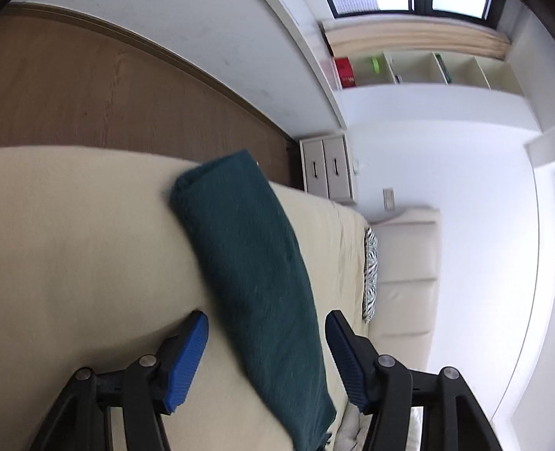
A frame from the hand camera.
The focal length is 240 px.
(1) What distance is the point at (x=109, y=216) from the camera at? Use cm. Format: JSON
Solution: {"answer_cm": 7.4}
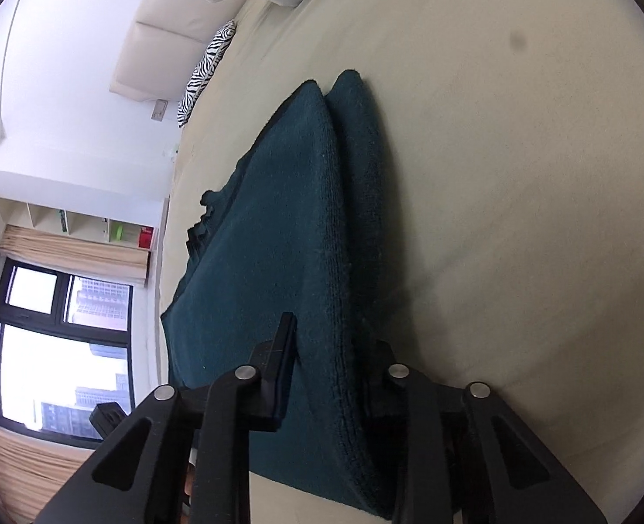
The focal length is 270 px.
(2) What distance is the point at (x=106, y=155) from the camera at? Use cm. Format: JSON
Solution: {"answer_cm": 142.6}
